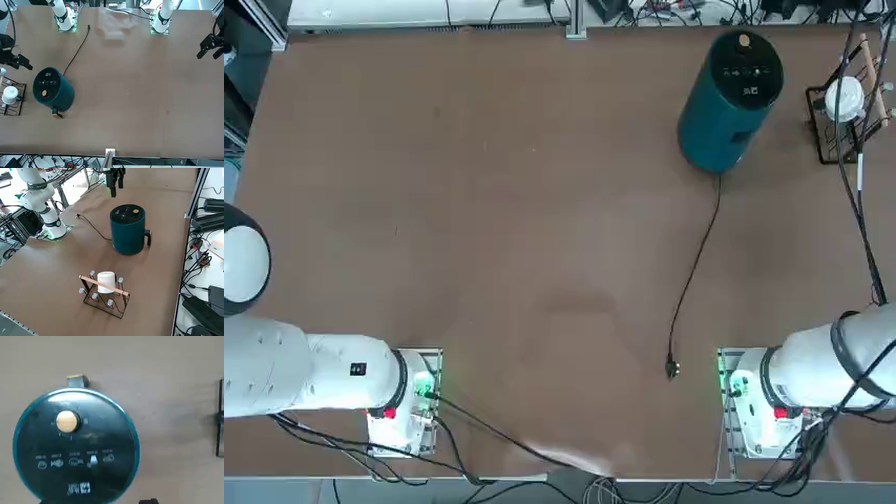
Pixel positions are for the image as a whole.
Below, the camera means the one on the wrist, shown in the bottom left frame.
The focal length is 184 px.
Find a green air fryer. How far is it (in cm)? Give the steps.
Location: (75, 449)
Edge pixels: (25, 409), (126, 488)
Size in pixels = √((126 − 25)² + (488 − 409)²) = 128 px
Real size ≈ 20.8 cm
Distance = focal length × real size / size in pixels = 184 × 20.8 / 128 = 29.9 cm
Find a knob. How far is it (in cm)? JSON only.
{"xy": [67, 421], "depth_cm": 27.0}
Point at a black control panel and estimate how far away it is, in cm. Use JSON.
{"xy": [77, 458], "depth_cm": 30.0}
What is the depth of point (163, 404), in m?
0.535
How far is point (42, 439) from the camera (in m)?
0.296
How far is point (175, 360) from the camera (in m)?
0.513
